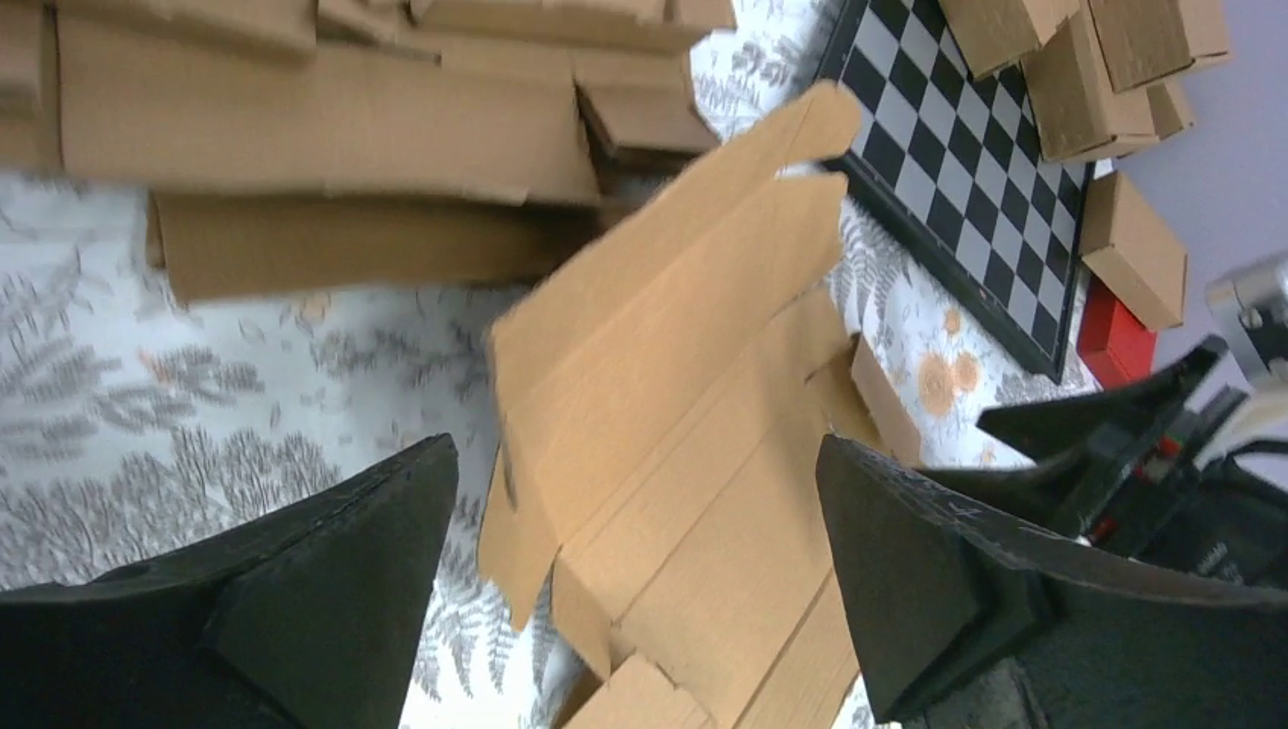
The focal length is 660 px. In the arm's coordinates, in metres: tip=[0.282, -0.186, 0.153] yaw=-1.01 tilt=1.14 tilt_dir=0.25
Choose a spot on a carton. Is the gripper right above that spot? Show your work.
Carton: pixel (673, 386)
Going straight down, the gripper lands at: (512, 462)
Error right in the image ≈ 0.096 m
Error up in the image ≈ 0.039 m
Image right, in the arm's axes = (cos(yaw), sin(yaw)) = (cos(-1.01), sin(-1.01)) = (0.532, -0.847)
Image up, in the arm's axes = (-sin(yaw), cos(yaw)) = (0.847, 0.532)
Move = error right × image right + error up × image up = 0.096 × (0.532, -0.847) + 0.039 × (0.847, 0.532) = (0.084, -0.061) m
Goal = tip + move = (0.282, -0.186) + (0.084, -0.061) = (0.366, -0.247) m
Distance to move = √(0.084² + (-0.061)²) = 0.104 m
Lined up (within 0.02 m)? 0.104 ≥ 0.02, so no
